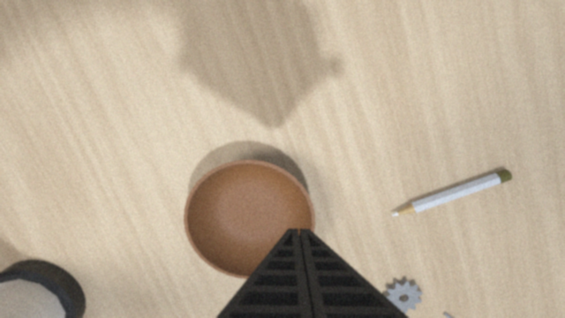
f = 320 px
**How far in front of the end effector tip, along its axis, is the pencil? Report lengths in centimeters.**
12.4 centimeters.

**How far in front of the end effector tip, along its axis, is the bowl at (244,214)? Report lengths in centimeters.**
13.4 centimeters.

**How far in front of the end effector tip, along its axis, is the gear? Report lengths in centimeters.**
13.4 centimeters.

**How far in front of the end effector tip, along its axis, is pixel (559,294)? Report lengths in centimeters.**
14.0 centimeters.

